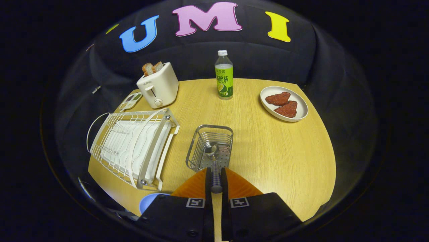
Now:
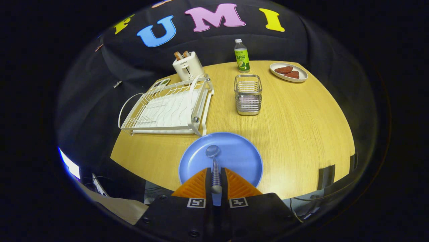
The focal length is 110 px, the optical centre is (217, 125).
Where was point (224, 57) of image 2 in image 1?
[206, 71]
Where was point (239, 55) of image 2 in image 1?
[219, 76]
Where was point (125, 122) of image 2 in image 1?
[92, 147]
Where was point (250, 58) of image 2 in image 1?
[237, 76]
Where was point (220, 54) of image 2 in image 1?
[202, 67]
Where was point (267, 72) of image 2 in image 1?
[255, 100]
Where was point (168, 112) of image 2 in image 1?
[128, 145]
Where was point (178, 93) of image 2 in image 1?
[140, 123]
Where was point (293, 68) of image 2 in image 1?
[290, 96]
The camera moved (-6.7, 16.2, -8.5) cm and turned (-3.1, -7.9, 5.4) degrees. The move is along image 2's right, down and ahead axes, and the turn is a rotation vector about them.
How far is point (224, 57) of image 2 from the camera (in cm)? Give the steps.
Same point in image 1: (206, 71)
Lens distortion: too large to triangulate
Depth ≈ 64.3 cm
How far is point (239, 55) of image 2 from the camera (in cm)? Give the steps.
Same point in image 1: (219, 76)
Lens distortion: too large to triangulate
Depth ≈ 40.8 cm
